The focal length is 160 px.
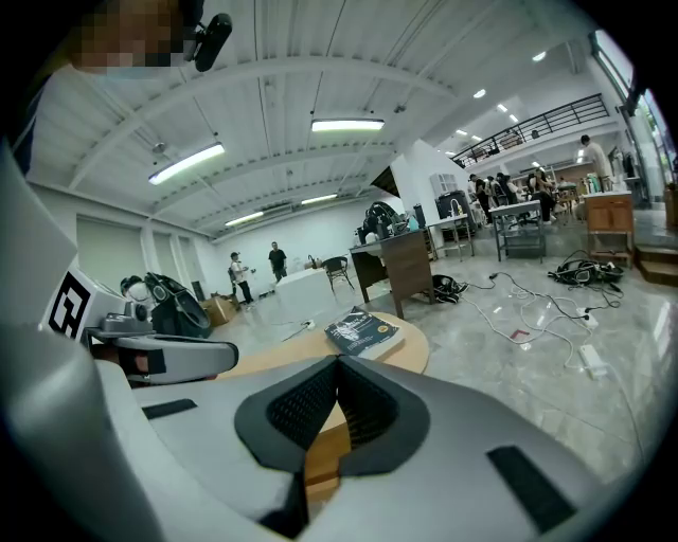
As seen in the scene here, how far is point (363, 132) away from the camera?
2483 millimetres

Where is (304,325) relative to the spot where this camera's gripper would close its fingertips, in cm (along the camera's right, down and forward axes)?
(-42.9, 56.8, 183.1)

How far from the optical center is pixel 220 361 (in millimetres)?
114

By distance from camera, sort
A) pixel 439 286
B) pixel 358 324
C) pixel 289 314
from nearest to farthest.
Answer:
1. pixel 358 324
2. pixel 439 286
3. pixel 289 314

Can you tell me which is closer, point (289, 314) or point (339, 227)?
point (289, 314)

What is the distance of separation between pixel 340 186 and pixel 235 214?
310.8cm

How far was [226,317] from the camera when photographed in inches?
126.62

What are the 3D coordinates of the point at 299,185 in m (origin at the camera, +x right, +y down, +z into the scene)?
(-1.119, -2.539, 4.045)

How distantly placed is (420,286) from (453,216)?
2160 mm

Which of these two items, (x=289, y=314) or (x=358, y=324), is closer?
(x=358, y=324)

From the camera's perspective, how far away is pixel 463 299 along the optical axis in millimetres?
1327

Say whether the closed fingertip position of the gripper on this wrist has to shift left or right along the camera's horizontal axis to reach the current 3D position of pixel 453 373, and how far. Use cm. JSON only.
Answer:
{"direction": "right", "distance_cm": 62.7}

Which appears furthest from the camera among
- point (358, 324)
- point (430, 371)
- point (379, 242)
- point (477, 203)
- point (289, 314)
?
point (477, 203)

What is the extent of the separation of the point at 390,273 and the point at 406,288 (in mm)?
216

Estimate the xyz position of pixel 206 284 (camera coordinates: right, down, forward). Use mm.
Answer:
(-3665, 217, 3642)

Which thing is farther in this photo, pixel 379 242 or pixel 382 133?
pixel 382 133

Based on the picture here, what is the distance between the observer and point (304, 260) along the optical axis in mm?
4764

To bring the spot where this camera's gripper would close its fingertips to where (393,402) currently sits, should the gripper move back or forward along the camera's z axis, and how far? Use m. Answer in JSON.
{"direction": "back", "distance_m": 0.042}

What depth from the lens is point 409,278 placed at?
4.399 ft

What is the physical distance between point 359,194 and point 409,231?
423.5 centimetres

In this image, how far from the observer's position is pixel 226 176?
2.29 m

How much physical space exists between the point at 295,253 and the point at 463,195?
14.801 ft

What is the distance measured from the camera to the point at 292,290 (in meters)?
2.16

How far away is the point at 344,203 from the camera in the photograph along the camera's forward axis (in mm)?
4830

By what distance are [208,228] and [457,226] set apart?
20.505 ft

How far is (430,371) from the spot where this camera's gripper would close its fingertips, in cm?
97.1

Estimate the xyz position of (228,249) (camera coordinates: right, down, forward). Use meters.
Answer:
(-3.350, -0.818, 4.221)
